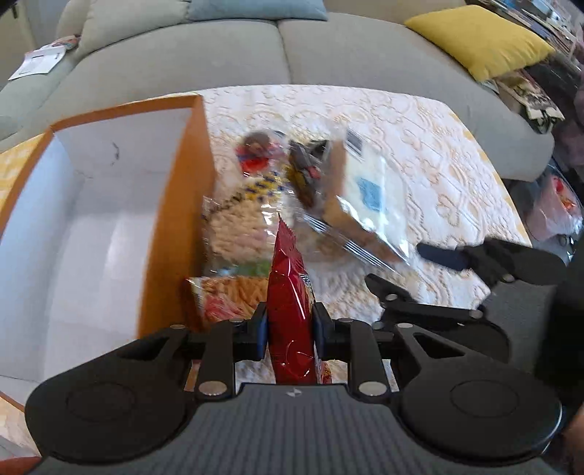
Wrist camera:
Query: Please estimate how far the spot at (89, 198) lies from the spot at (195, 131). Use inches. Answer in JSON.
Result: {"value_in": 8.2}
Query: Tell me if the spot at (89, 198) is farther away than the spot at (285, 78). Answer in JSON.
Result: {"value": false}
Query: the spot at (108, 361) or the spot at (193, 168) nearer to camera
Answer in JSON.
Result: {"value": "spot at (108, 361)"}
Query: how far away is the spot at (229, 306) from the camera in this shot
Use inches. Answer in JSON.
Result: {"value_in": 8.1}
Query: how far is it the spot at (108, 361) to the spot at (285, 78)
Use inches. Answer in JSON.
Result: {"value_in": 23.0}
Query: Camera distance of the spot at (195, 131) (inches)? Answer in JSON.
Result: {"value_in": 8.5}
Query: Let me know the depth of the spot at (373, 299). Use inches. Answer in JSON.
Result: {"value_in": 10.6}
